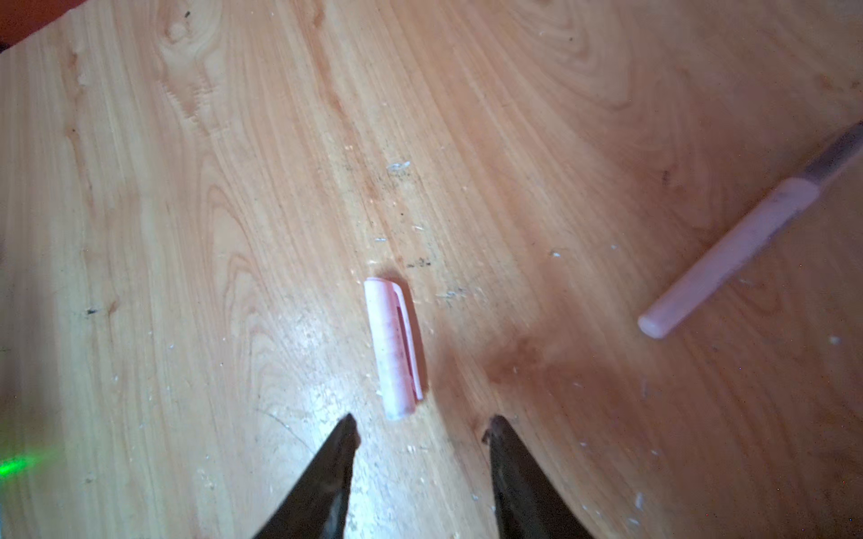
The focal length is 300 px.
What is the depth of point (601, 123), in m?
0.14
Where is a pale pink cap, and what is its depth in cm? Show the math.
Location: (384, 296)
Endpoints: (374, 350), (413, 343)
Size in pixels = √((413 - 374)² + (350 - 343)²) = 40 px
Actual size ≈ 1.8 cm
Distance = focal length · actual size / size in pixels = 300 · 1.8 / 40 = 13.5 cm
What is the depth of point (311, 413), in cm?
14.4
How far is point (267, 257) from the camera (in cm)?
16.2
